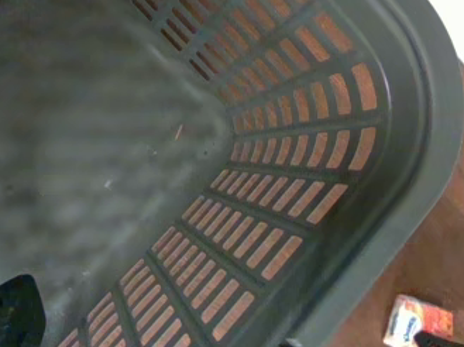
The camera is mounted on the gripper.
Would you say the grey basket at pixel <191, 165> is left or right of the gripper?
I'm going with left.

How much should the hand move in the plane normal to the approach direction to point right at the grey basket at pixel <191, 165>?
It's 0.076 metres to the left and 0.140 metres down.

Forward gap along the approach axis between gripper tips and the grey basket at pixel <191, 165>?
Still 0.301 metres.

